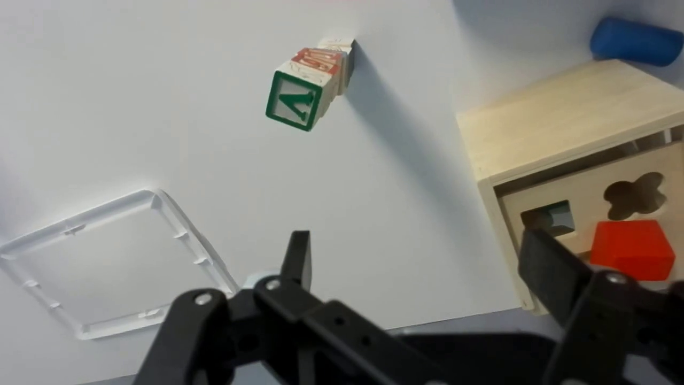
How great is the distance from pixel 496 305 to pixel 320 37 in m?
0.399

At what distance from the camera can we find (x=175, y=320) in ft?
0.325

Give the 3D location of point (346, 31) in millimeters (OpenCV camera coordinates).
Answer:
(2, -153, 369)

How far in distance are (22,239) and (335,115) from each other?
0.514 meters

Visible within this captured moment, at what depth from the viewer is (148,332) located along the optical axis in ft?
2.164

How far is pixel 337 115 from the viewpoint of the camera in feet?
1.356

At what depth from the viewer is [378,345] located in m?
0.083

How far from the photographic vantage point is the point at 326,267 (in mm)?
526

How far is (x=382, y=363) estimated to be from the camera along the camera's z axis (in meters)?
0.076

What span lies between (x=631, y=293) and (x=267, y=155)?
1.267 feet

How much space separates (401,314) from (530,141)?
0.342 metres

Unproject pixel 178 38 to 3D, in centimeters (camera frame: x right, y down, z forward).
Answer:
(-16.7, -15.7, 39.5)

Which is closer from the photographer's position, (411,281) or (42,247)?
(411,281)

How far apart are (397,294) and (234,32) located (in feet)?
1.236

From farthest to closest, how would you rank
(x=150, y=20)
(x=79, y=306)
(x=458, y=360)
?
(x=79, y=306) > (x=150, y=20) > (x=458, y=360)

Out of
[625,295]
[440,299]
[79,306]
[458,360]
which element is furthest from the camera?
[79,306]

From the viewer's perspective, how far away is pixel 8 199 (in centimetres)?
54.4

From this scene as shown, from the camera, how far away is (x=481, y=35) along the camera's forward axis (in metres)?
0.355

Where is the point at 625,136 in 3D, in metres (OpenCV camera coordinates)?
(0.177, -0.037, 0.247)

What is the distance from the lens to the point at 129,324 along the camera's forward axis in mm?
644

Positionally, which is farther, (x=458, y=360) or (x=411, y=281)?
(x=411, y=281)

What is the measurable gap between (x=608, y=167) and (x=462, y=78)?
15.9 centimetres

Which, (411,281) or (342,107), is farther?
(411,281)
